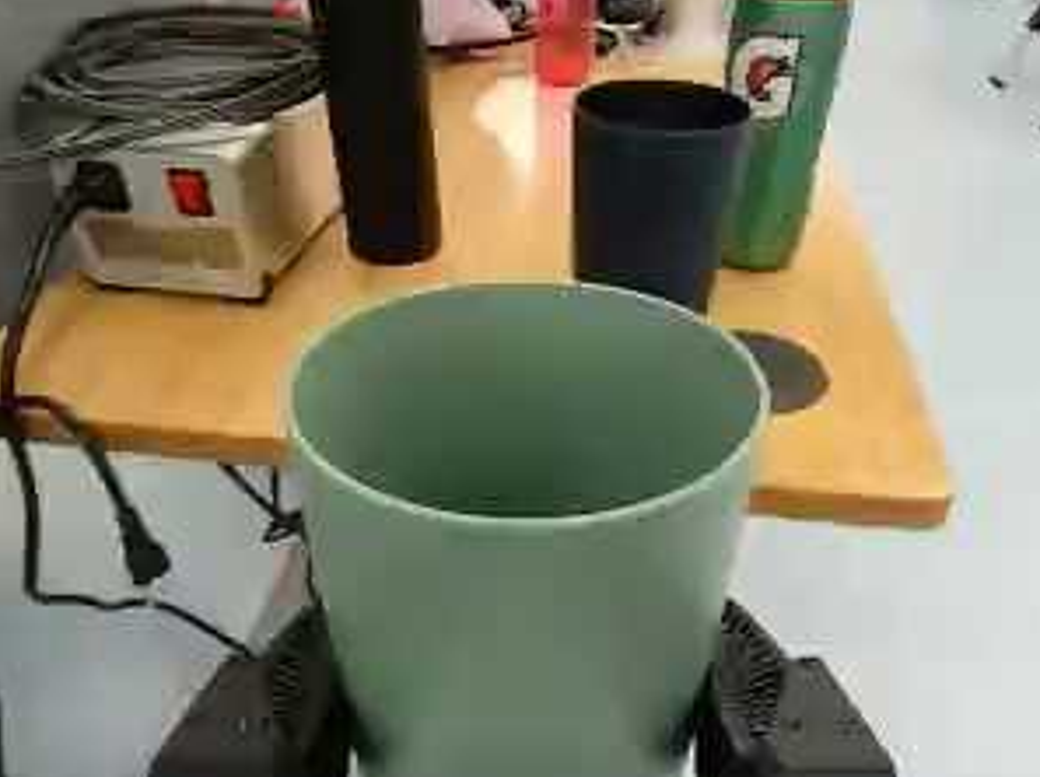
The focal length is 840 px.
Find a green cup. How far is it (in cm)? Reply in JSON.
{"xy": [523, 456], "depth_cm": 17.9}
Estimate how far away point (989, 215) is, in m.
2.382
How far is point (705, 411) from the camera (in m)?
0.152
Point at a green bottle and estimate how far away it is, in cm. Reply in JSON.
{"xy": [789, 19], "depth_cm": 52.4}
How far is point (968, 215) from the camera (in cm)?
238.1
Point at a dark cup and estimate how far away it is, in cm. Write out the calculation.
Location: (656, 141)
Endpoints: (575, 172), (730, 203)
Apparent size = sqrt((730 - 575)^2 + (203 - 172)^2) = 158 px
Physical size ≈ 7.7 cm
Depth = focal length * physical size / apparent size = 840 * 7.7 / 158 = 40.9 cm
